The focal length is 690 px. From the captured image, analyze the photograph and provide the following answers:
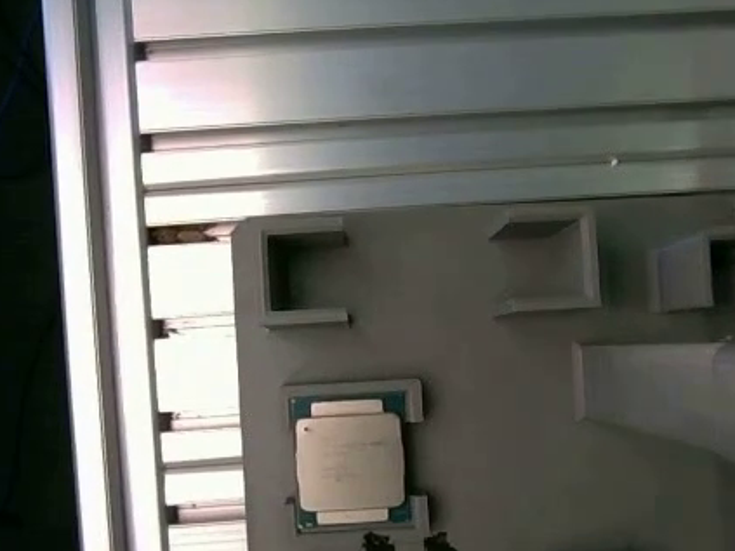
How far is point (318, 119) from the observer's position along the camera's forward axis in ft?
0.99

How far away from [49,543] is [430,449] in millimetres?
1019

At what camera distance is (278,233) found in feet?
0.83

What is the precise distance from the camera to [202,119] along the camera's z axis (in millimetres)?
302

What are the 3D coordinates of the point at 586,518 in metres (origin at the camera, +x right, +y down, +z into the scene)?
(0.093, 0.103, 0.282)

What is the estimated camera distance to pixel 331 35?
30.7cm

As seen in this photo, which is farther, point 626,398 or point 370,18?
point 370,18

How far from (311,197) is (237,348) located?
0.07 metres

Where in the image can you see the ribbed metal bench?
(482, 86)

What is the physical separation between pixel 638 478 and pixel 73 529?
103.5 cm

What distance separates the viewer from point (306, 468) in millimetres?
266

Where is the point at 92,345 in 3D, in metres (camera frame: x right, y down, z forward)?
(-0.116, 0.030, 0.290)

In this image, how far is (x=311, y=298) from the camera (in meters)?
0.29

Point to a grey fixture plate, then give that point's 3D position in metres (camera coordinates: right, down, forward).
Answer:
[516,416], at (0.063, 0.059, 0.285)

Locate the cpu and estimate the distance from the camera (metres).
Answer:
(346, 456), 0.267 metres

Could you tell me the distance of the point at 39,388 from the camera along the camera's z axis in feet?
3.58

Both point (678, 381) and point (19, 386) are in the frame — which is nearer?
point (678, 381)

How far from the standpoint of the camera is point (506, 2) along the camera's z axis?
1.013 ft

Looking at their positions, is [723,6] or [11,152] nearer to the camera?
[723,6]
